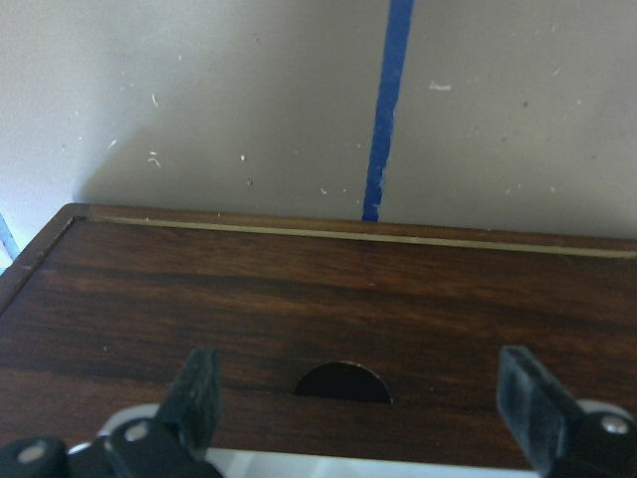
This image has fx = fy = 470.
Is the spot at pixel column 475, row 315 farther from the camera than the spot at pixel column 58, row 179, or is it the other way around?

The spot at pixel column 58, row 179

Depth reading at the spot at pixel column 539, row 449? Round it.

4 inches

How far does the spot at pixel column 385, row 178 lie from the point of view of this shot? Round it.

10 inches

